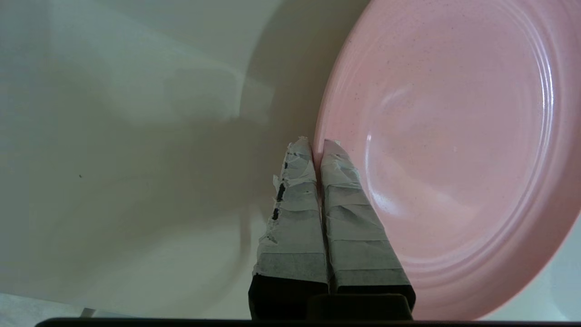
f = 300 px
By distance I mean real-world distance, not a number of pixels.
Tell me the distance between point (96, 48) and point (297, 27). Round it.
8 cm
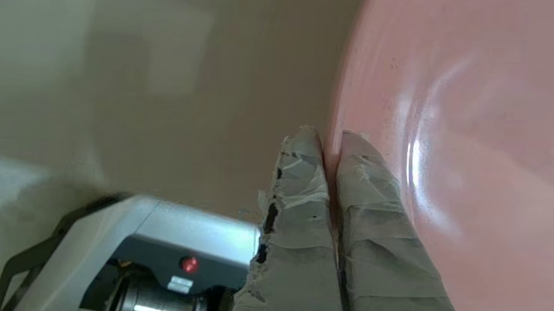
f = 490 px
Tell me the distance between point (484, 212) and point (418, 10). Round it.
8 cm
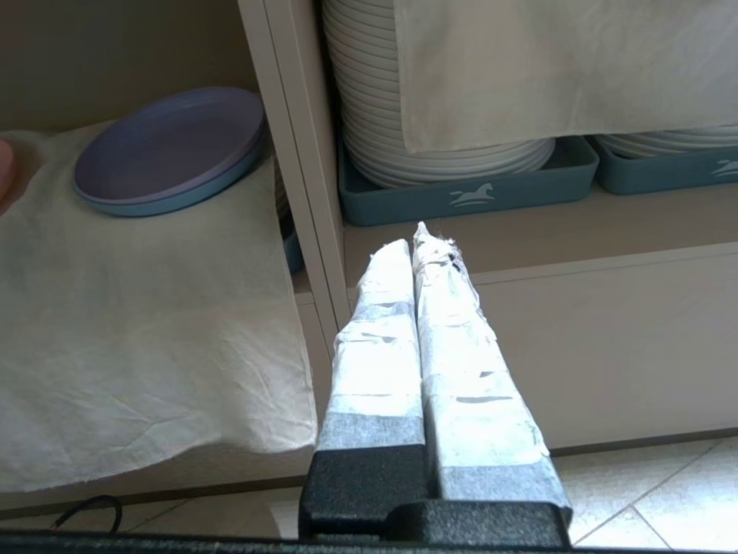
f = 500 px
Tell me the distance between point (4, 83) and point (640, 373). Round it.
83 cm
